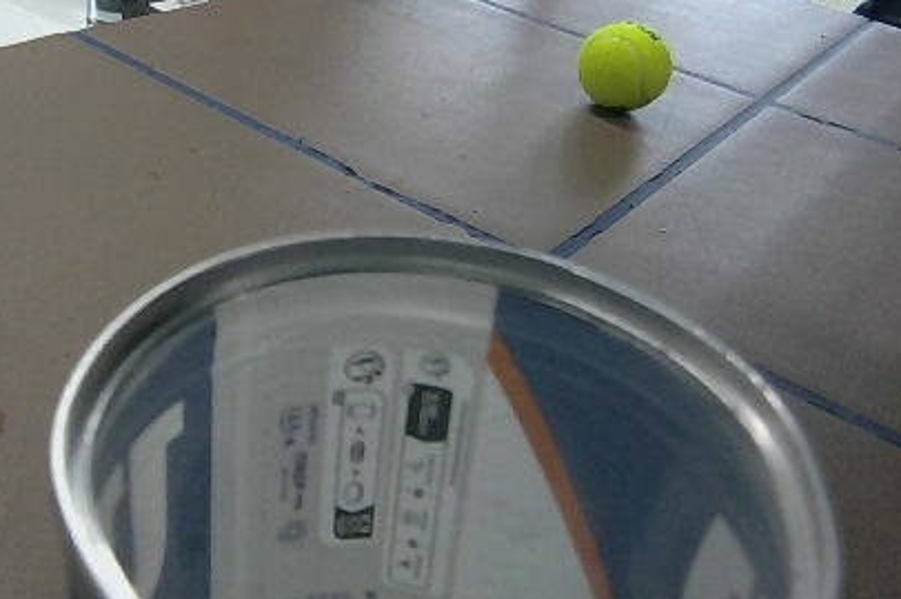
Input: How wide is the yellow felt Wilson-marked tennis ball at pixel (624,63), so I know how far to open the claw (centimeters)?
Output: Maybe 6.4cm.
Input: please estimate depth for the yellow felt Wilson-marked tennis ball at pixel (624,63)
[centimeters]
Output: Depth: 74.7cm.
